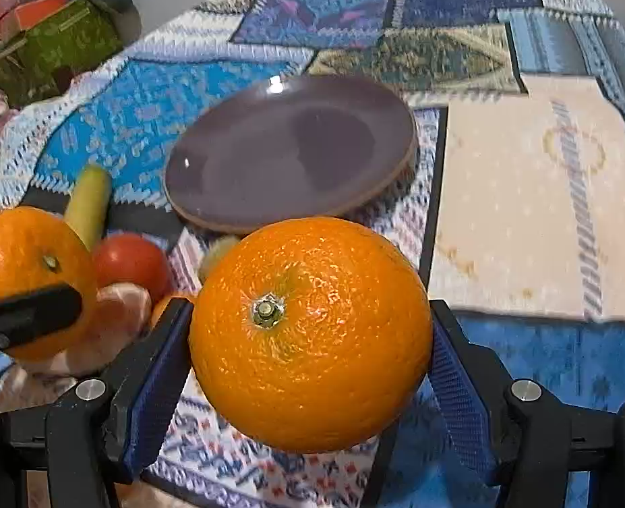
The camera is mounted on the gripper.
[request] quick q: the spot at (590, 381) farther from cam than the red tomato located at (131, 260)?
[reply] No
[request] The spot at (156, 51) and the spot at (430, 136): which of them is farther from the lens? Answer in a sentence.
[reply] Measured from the camera, the farther of the spot at (156, 51) and the spot at (430, 136) is the spot at (156, 51).
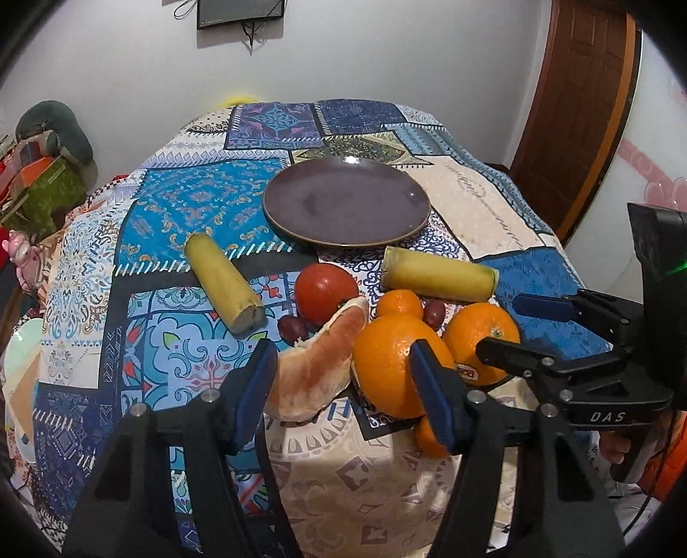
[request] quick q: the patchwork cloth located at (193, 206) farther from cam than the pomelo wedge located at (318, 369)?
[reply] Yes
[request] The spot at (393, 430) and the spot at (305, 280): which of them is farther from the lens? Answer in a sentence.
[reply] Measured from the camera, the farther of the spot at (393, 430) and the spot at (305, 280) is the spot at (305, 280).
